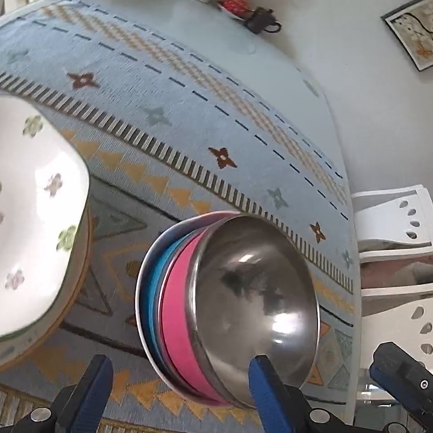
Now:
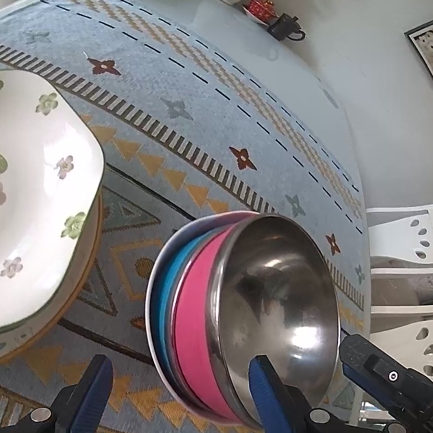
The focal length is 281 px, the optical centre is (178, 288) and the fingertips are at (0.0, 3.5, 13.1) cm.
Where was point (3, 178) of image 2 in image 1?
out of view
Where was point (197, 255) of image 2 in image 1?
[178, 256]
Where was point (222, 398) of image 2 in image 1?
[206, 378]
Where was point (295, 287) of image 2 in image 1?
[273, 278]
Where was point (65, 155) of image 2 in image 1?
[54, 173]
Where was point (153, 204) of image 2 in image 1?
[138, 210]
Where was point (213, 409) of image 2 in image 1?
[206, 395]
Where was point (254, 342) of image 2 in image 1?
[239, 330]
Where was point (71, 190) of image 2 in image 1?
[62, 206]
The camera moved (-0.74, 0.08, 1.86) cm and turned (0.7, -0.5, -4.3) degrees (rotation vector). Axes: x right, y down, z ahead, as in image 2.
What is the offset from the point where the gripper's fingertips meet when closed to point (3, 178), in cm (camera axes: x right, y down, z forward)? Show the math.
Same point in image 1: out of view, so can't triangulate
Depth: about 14.7 cm
Right of the camera: about -11.4 cm
Down from the camera: about -7.2 cm
From the fingertips = (right, down, depth) - fingertips = (-11.4, -7.2, 14.7) - (0.0, 3.5, 13.1) = (-11.4, -10.7, 1.6) cm
Would closing now pinch that exact spot? no
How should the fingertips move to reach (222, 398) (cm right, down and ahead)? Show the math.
Same point in image 1: (206, 378)
Lens distortion: small
Without the rotation = (206, 378) rotated by (-0.7, 0.5, 4.3) degrees = (202, 384)
Parallax in x = 202 - 222 = -20 px
Pixels from centre = 202 - 178 = 24 px
Depth = (focal length * move right - pixels from centre * move ahead) / parallax = (281 * (-0.74) - 24 * 1.86) / (-20) = (-207.94 - 44.64) / (-20) = -252.58 / (-20) = 12.6 cm
Right of the camera: about 2.2 cm
Down from the camera: about 5.3 cm
From the fingertips = (right, down, depth) - fingertips = (2.2, 5.3, 12.6) - (0.0, 3.5, 13.1) = (2.2, 1.8, -0.5) cm
Would closing now pinch that exact spot? maybe
